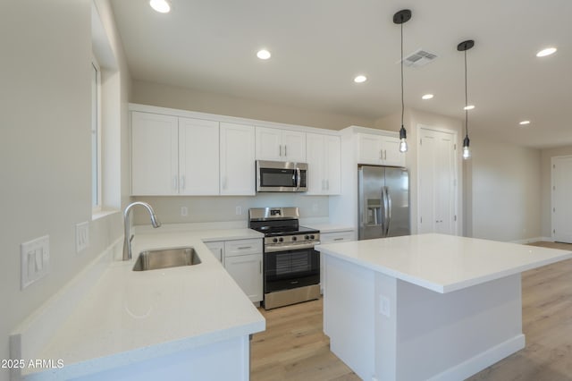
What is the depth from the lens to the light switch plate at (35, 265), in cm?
72.8
